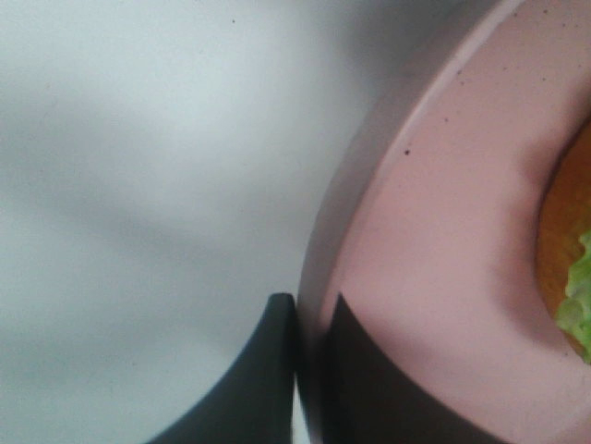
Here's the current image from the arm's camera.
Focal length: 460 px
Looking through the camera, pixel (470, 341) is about 0.150 metres away.
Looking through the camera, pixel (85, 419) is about 0.209 metres away.
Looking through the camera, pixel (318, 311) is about 0.095 metres away.
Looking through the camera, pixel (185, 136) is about 0.177 metres away.
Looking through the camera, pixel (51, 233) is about 0.171 metres away.
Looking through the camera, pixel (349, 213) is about 0.088 metres away.
